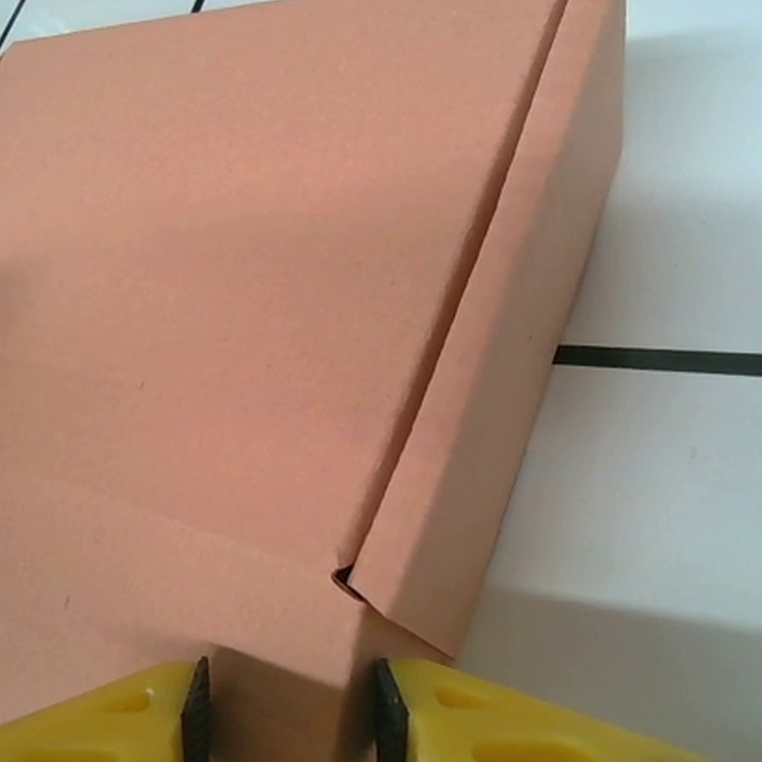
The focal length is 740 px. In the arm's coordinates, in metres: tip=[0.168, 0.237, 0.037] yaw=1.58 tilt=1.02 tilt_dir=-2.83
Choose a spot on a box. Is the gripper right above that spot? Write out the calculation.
Box: at (225, 294)
Where the gripper would land: (296, 702)
Offset right in the image ≈ -0.004 m
Offset up in the image ≈ 0.059 m
Image right, in the arm's axes = (cos(yaw), sin(yaw)) = (cos(1.58), sin(1.58)) = (-0.009, 1.000)
Image up, in the arm's axes = (-sin(yaw), cos(yaw)) = (-1.000, -0.009)
Move = offset right * image right + offset up * image up = -0.004 * (-0.009, 1.000) + 0.059 * (-1.000, -0.009) = (-0.059, -0.005) m
Target = tip + move = (0.168, 0.237) + (-0.059, -0.005) = (0.109, 0.232) m
Distance to move = sqrt((-0.059)^2 + (-0.005)^2) = 0.059 m
Lined up (within 0.02 m)? 0.059 >= 0.02, so no
